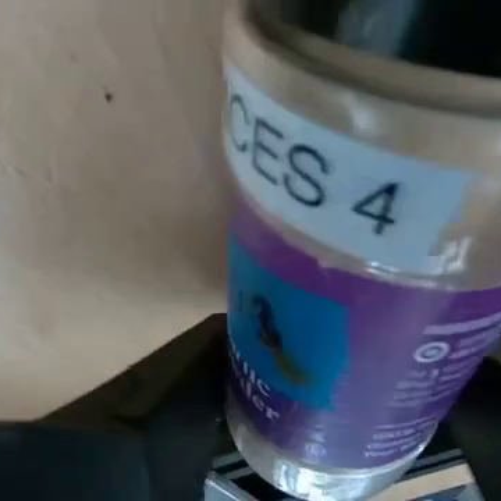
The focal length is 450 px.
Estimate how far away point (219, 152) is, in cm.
8.8
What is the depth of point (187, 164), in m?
0.089
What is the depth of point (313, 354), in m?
0.069
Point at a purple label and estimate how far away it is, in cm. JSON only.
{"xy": [358, 350], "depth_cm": 6.6}
